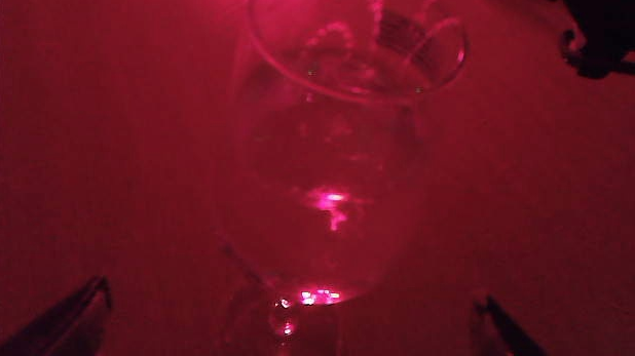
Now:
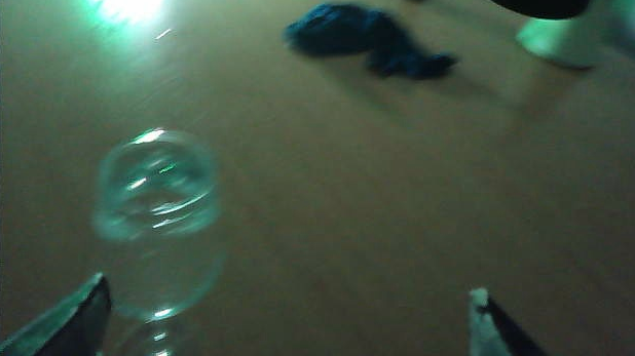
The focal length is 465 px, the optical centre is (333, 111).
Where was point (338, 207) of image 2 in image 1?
[506, 158]
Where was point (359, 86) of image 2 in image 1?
[520, 7]
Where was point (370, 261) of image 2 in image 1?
[556, 236]
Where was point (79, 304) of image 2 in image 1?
on the gripper
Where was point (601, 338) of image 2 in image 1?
out of view
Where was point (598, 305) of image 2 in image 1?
out of view
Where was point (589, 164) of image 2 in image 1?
out of view
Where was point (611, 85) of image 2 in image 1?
out of view
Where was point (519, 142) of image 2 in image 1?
out of view
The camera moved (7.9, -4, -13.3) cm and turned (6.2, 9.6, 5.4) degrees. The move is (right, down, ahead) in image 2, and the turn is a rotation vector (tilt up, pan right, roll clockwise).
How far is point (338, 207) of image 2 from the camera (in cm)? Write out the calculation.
Match in image 1: (506, 158)
Lens distortion: small
With the camera's turn undone = (506, 158) rotated by (-6.2, -9.6, -5.4) degrees = (429, 194)
Parallax in x = 429 - 338 = 91 px
Pixels from centre = 429 - 333 = 96 px
Depth = (focal length * move right - pixels from centre * move ahead) / parallax = (465 * 7.9 - 96 * (-13.3)) / 91 = (3673.5 - (-1276.8)) / 91 = 4950.3 / 91 = 54.4 cm
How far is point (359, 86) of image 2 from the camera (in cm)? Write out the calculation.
Match in image 1: (520, 7)
Lens distortion: small
With the camera's turn undone = (520, 7) rotated by (-6.2, -9.6, -5.4) degrees = (424, 50)
Parallax in x = 424 - 359 = 65 px
Pixels from centre = 424 - 333 = 91 px
Depth = (focal length * move right - pixels from centre * move ahead) / parallax = (465 * 7.9 - 91 * (-13.3)) / 65 = (3673.5 - (-1210.3)) / 65 = 4883.8 / 65 = 75.1 cm
